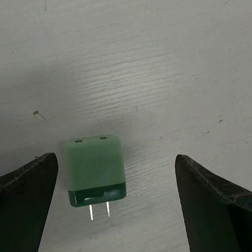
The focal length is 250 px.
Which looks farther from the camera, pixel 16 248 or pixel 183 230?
pixel 183 230

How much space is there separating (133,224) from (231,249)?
0.15 meters

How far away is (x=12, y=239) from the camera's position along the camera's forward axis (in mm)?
91

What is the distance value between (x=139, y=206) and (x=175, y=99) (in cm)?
9.5

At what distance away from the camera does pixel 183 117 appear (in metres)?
0.21

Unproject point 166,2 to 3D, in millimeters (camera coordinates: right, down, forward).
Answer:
(32, -96, 195)

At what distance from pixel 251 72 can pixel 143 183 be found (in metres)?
0.14

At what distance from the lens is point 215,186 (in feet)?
0.30

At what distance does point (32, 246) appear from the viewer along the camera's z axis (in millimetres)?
111

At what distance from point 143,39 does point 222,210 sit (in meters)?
0.15

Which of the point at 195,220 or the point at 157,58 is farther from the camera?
the point at 157,58

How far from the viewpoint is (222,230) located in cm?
7.7

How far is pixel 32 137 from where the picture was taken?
7.15 inches

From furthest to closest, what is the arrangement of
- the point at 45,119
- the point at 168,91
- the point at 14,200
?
1. the point at 168,91
2. the point at 45,119
3. the point at 14,200

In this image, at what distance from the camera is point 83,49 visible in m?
0.18

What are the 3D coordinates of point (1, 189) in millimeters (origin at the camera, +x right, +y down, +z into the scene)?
(-45, 23, 89)

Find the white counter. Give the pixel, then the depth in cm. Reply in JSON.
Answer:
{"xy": [210, 54], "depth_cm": 20.8}

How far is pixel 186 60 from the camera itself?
0.20 meters
